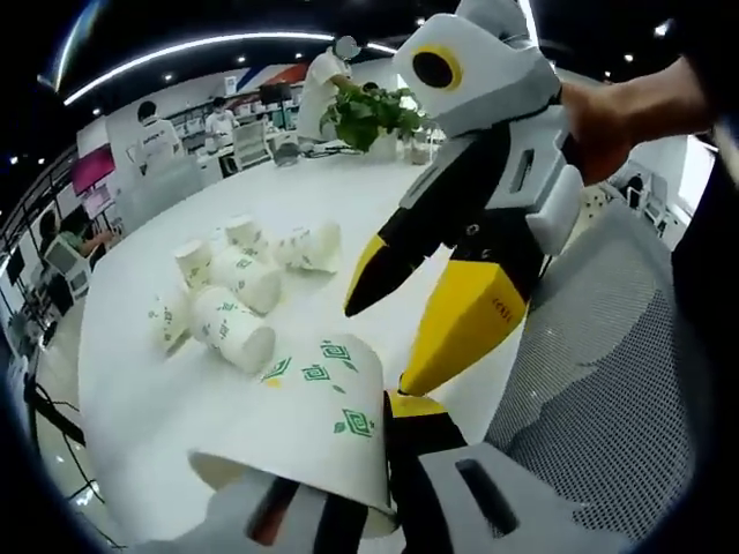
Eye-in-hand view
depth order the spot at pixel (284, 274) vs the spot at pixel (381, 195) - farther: The spot at pixel (381, 195)
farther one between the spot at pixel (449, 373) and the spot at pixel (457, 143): The spot at pixel (457, 143)
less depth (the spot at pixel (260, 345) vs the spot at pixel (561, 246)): The spot at pixel (561, 246)
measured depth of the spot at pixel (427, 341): 2.8 in
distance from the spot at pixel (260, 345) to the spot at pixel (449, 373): 7.7 in
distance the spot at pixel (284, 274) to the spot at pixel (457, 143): 11.6 in
